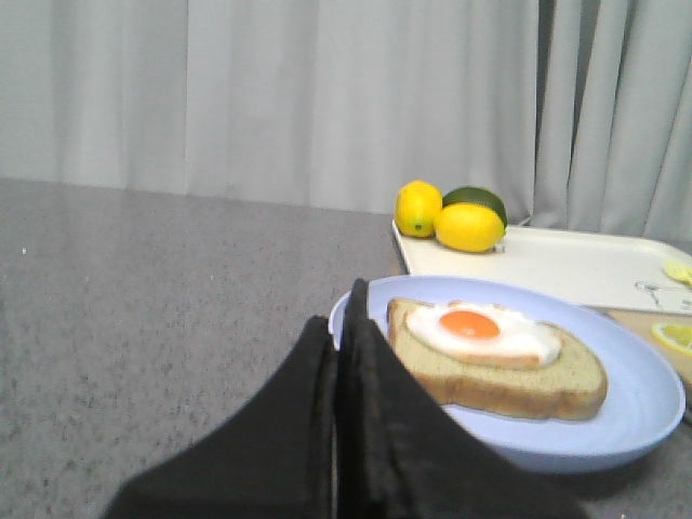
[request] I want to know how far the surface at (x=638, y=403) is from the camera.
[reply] 34.2 cm, roughly.
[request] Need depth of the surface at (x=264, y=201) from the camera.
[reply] I'd say 80.0 cm.
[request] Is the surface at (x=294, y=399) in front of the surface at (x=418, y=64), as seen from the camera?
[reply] yes
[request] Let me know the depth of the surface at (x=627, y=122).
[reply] About 78.2 cm.
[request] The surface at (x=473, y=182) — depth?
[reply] Looks like 80.1 cm.
